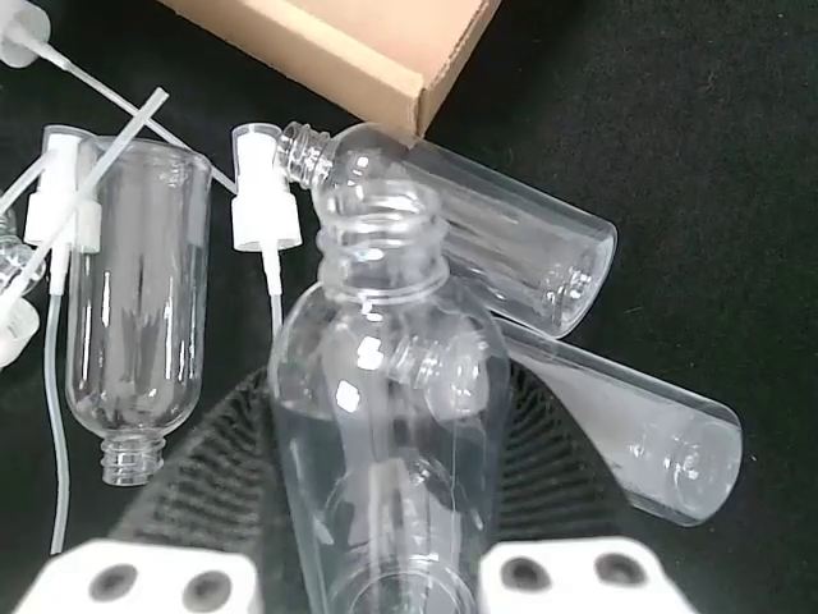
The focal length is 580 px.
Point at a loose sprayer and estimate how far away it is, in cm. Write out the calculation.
Pixel: (266, 205)
Endpoints: (232, 233), (298, 223)
Size in pixels = sqrt((298 - 232)**2 + (233 - 223)**2) = 67 px
Real size ~ 2.2 cm
Depth = focal length * real size / size in pixels = 580 * 2.2 / 67 = 19.0 cm
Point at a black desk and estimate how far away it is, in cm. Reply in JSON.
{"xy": [690, 114], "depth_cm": 20.6}
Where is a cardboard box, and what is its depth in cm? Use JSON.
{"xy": [344, 39], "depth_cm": 16.1}
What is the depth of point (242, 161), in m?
0.198
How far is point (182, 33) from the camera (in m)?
0.211
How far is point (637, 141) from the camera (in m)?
0.206
